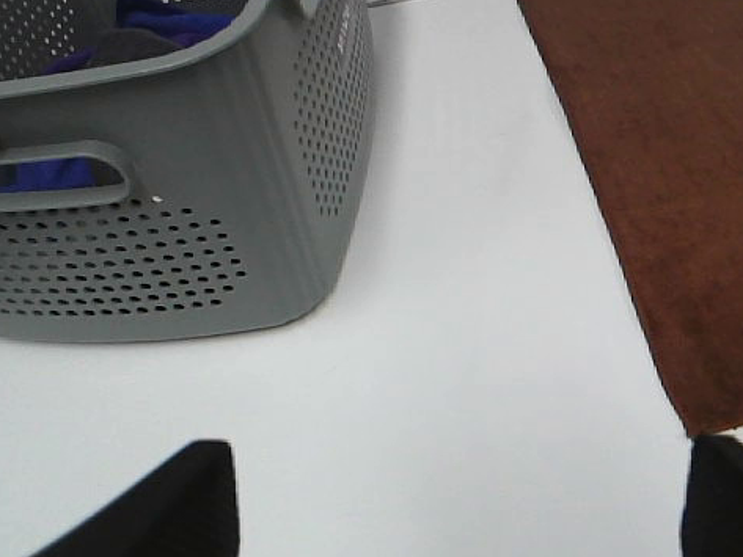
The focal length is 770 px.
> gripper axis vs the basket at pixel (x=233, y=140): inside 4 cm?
nope
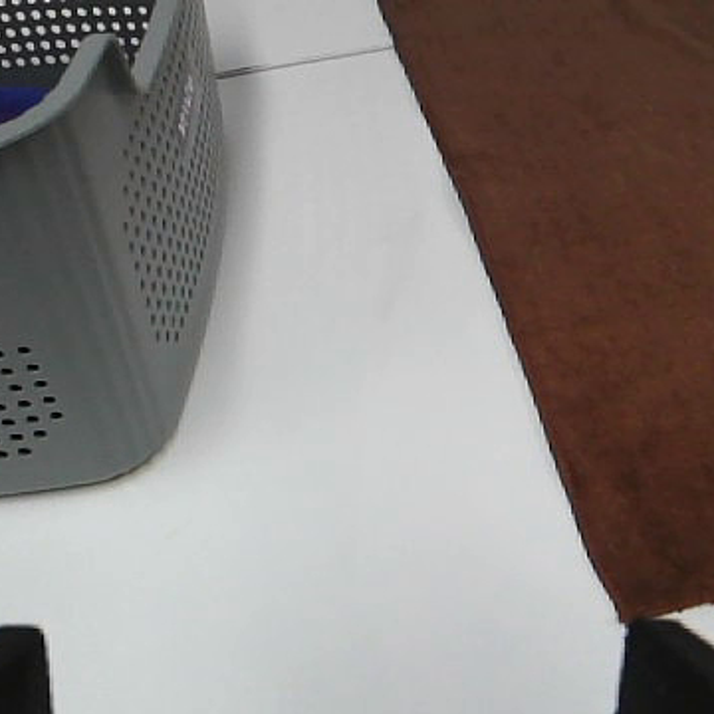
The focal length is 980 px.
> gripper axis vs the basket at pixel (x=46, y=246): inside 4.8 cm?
nope
